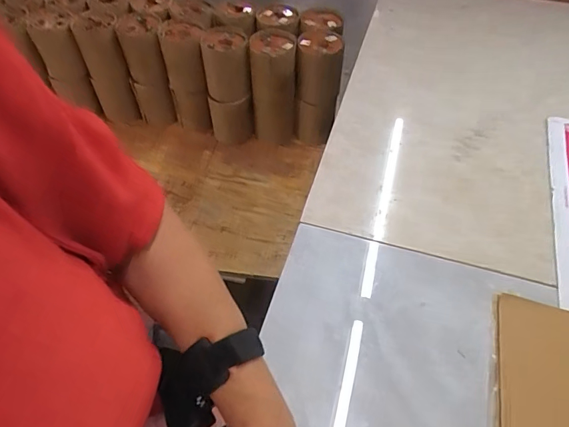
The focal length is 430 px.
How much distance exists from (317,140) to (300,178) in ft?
0.335

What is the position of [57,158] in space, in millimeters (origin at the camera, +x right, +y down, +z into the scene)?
(-126, -30, 238)

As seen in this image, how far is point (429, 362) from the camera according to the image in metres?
0.385

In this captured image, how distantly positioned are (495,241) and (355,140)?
21.0cm

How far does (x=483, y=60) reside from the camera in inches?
25.66

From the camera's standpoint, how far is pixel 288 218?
2.650ft

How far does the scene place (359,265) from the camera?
0.446 metres

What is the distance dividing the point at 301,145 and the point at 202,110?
0.221 meters

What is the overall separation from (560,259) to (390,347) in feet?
0.698

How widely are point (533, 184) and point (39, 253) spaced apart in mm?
516

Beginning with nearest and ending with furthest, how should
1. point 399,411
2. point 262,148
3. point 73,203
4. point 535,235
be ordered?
point 73,203
point 399,411
point 535,235
point 262,148

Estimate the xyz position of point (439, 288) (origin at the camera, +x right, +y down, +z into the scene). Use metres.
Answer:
(0.154, 0.075, 0.428)

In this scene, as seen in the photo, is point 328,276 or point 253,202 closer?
point 328,276

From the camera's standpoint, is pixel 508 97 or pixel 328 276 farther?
pixel 508 97

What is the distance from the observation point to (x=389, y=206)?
489 mm

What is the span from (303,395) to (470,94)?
479 millimetres

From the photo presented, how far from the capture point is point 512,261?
1.465 feet

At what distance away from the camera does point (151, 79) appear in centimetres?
86.6

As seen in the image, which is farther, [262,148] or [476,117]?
[262,148]

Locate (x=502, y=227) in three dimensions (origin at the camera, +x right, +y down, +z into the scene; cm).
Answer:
(23.8, 1.6, 47.0)

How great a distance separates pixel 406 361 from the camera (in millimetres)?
386

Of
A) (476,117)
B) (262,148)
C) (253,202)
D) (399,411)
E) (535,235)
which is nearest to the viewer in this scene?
(399,411)

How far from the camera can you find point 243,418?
300mm
